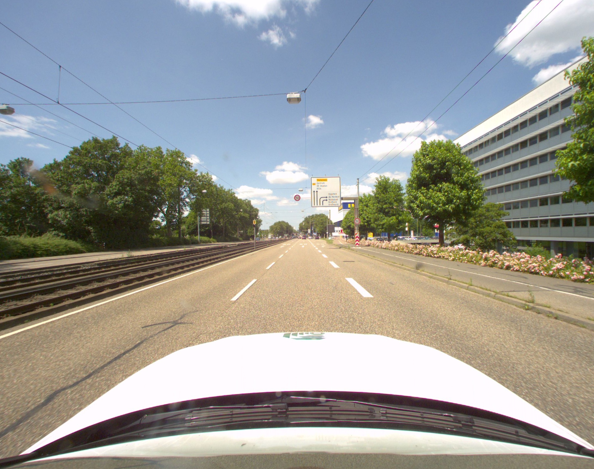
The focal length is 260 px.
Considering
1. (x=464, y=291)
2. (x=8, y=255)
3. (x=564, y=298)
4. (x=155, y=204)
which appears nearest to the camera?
(x=564, y=298)

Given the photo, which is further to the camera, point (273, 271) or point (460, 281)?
point (273, 271)

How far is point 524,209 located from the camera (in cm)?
4397

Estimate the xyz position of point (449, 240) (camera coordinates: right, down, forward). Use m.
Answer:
(23.47, 0.85, 39.07)

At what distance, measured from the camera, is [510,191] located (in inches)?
1858

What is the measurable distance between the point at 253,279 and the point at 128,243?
31.6 metres

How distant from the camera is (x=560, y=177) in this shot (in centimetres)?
772

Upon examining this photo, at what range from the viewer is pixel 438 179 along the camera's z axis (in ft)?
55.0

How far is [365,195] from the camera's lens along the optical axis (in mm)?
39411

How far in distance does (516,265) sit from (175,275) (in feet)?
43.0

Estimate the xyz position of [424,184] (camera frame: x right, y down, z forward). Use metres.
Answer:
(8.54, -3.28, 17.05)

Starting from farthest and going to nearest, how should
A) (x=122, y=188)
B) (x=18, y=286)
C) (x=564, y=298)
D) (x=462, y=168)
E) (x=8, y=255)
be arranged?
(x=122, y=188) > (x=8, y=255) > (x=462, y=168) > (x=18, y=286) > (x=564, y=298)

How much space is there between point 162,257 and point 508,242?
42454 millimetres

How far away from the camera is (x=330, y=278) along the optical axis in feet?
30.3

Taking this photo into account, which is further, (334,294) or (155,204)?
(155,204)

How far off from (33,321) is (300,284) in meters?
6.02

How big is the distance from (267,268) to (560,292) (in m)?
10.0

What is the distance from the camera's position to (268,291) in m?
7.35

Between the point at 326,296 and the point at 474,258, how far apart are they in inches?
361

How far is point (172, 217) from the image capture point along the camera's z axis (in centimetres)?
4446

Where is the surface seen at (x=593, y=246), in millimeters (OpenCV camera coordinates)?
(42045, 1729, 35710)

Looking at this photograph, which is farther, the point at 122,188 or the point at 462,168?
the point at 122,188

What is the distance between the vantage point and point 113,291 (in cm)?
709
